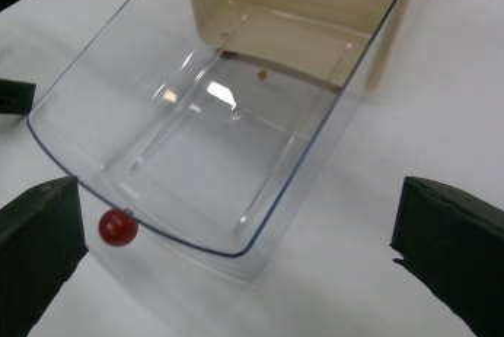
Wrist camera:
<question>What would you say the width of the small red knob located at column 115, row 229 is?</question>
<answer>To grasp the small red knob located at column 115, row 229, the gripper must open about 0.017 meters.</answer>
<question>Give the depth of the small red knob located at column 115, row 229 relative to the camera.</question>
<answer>The z-distance from the camera to the small red knob located at column 115, row 229 is 0.140 meters.</answer>
